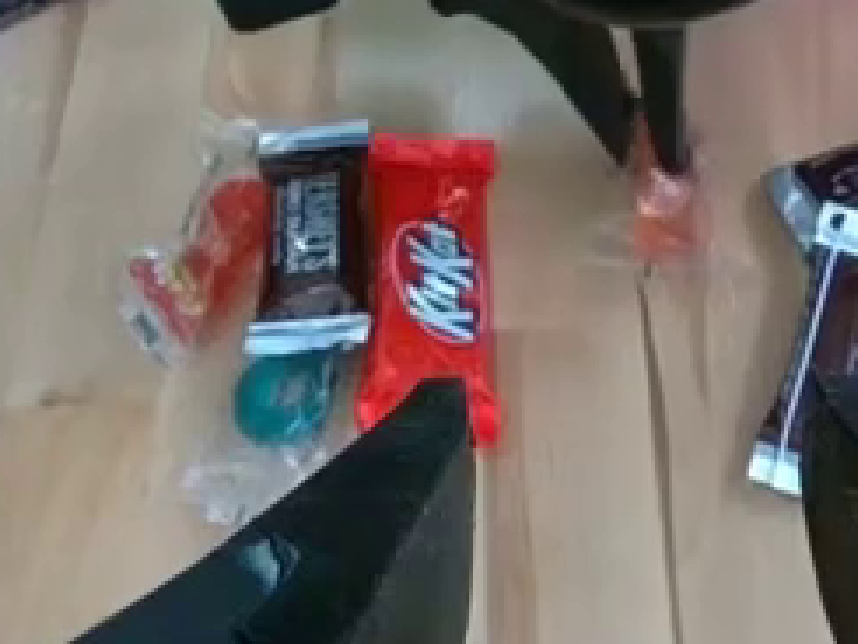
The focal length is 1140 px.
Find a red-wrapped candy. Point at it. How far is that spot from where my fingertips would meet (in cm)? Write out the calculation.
Where the fingertips would meet: at (667, 437), depth ≈ 10.9 cm
Red-wrapped candy: at (429, 169), depth ≈ 32.4 cm
Forward = object depth − fingertip depth = 32.4 − 10.9 = 21.5 cm
Right of the fingertips ≈ -4.7 cm
Down from the fingertips ≈ -3.9 cm
Straight-line distance = √(forward² + right² + down²) = √(21.5² + (-4.7)² + (-3.9)²) = 22.4 cm
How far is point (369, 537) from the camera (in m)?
0.072
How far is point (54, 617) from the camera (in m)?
0.275
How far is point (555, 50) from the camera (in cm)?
29.9
